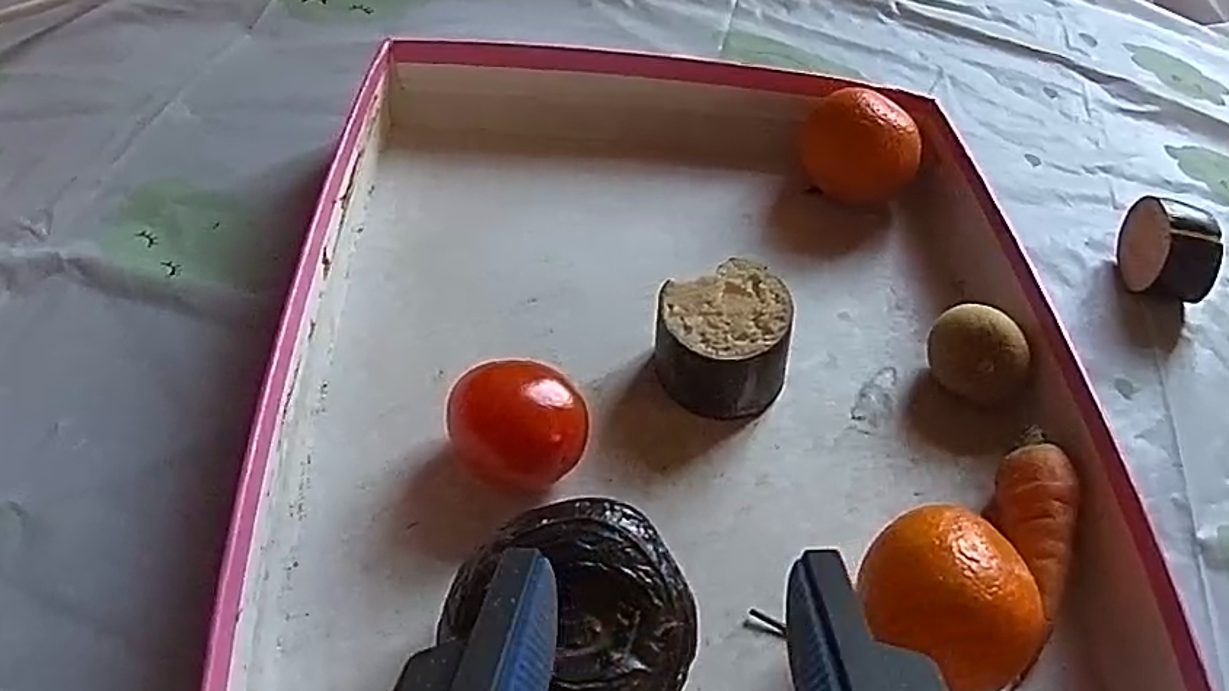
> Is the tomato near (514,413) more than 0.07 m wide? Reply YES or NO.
NO
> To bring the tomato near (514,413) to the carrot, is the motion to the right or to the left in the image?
Right
